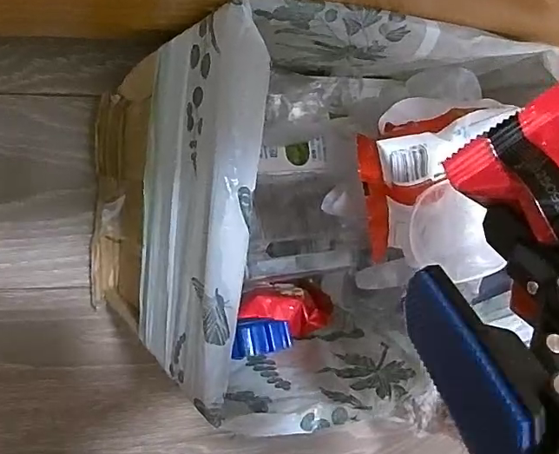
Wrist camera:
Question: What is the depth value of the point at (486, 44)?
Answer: About 11 inches.

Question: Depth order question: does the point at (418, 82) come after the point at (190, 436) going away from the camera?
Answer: No.

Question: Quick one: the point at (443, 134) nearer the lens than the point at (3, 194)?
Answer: Yes.

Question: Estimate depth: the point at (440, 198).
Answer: About 9 inches.

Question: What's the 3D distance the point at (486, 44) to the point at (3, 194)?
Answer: About 13 inches.

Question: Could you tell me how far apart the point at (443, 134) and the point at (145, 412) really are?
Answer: About 12 inches.

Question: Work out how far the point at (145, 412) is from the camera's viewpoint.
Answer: About 16 inches.

